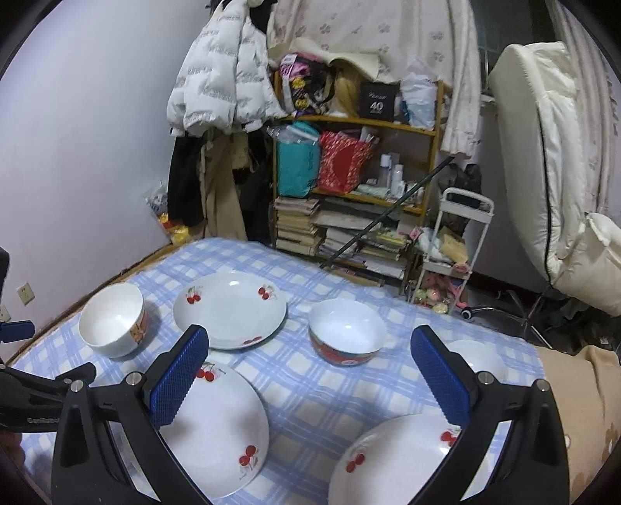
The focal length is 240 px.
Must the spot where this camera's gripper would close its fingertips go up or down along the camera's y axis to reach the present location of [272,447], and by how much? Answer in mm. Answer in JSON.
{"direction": "down", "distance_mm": 176}

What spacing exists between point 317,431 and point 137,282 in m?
0.472

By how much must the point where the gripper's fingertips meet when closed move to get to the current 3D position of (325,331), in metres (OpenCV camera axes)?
(0.023, 0.077, 0.224)

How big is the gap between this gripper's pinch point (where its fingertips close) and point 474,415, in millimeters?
96

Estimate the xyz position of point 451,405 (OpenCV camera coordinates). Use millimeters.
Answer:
(50, 52, 61)

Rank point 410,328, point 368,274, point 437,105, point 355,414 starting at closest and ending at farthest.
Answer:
point 355,414 < point 410,328 < point 437,105 < point 368,274

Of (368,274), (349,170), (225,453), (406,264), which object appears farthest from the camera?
(368,274)

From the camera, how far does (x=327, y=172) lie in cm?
96.9

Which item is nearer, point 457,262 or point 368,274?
point 457,262

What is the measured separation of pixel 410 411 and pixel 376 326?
0.449 feet

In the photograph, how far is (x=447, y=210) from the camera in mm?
672

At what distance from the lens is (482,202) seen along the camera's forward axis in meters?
0.626

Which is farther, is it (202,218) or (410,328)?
(202,218)

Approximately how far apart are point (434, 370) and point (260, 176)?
1209 millimetres

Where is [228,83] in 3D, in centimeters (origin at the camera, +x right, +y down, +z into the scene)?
(-29.8, -63.5, 66.6)

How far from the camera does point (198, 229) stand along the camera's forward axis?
1118 millimetres

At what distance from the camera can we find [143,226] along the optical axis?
1052 mm

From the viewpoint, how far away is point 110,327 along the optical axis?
30.0cm

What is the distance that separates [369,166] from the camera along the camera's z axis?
103.1cm

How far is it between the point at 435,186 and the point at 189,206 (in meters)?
1.098

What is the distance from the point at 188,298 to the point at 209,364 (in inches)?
6.11

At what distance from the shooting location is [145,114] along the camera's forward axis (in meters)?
0.835

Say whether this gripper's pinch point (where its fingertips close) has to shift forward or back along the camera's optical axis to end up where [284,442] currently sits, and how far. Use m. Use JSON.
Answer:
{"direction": "forward", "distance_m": 0.080}

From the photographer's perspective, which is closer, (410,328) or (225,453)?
(225,453)

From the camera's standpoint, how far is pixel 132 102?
74.3 centimetres

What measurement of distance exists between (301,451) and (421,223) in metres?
0.898

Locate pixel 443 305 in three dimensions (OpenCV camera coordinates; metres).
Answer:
(0.575, 0.208, 0.906)
